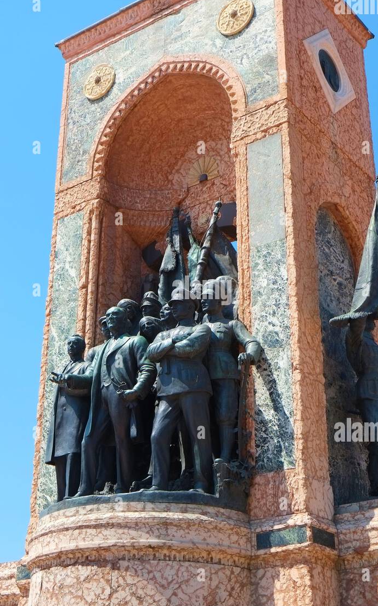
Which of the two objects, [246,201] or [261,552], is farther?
[246,201]

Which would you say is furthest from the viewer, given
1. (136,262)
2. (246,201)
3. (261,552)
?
(136,262)

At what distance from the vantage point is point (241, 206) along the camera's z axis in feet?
31.3

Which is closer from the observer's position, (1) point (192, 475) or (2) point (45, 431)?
(1) point (192, 475)

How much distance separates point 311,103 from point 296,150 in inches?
37.3

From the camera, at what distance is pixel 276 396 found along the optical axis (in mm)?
8454

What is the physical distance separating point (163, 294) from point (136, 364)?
1.63 metres

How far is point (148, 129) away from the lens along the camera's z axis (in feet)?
37.9

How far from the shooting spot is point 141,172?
1164 cm

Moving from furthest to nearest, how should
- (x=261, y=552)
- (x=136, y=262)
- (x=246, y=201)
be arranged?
(x=136, y=262), (x=246, y=201), (x=261, y=552)

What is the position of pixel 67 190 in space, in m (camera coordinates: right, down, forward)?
(-1.50, -1.39, 11.35)

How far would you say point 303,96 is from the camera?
10.0 metres

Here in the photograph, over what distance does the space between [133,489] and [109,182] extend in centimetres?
440

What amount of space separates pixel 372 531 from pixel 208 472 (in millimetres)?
1516

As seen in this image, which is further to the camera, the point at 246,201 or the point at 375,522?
the point at 246,201

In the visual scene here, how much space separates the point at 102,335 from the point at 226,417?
2.41 metres

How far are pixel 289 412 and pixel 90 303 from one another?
3062 mm

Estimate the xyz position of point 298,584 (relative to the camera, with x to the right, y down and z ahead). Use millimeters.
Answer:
(919, 2361, 7650)

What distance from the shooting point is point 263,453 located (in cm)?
834

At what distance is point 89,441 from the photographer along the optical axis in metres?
8.66

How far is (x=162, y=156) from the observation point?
11.8m

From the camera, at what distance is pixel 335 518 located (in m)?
8.22

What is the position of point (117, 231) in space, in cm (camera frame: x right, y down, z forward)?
(-87, -87, 1113)
